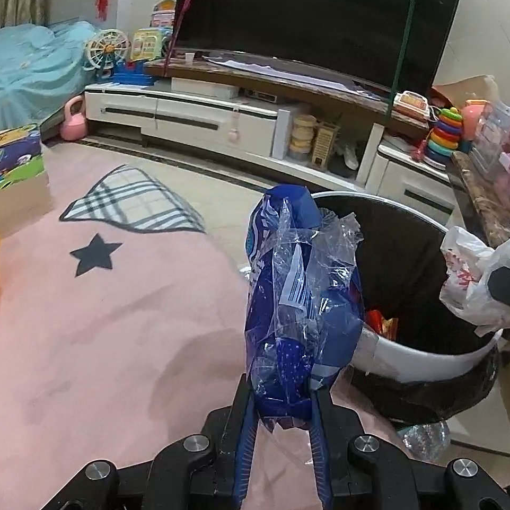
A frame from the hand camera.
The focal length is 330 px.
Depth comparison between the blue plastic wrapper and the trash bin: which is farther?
The trash bin
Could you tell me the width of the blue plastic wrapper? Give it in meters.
0.042 meters
